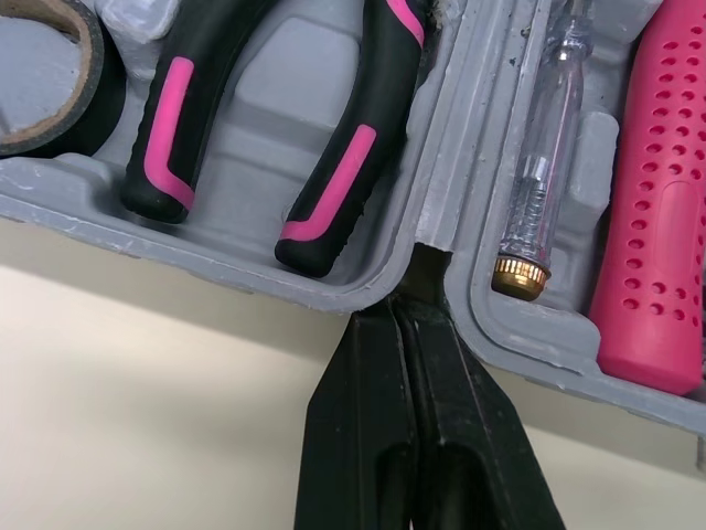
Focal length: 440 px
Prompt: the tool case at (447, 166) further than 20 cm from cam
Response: No

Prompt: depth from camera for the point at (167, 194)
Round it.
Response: About 9 cm

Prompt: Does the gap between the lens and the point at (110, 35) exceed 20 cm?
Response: No

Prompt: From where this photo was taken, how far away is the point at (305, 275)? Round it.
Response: About 9 cm

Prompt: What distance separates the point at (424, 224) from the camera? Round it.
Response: About 9 cm

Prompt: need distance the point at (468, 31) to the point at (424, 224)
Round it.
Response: About 5 cm

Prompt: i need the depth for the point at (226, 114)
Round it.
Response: About 10 cm

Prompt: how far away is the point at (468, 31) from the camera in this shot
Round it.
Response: About 10 cm

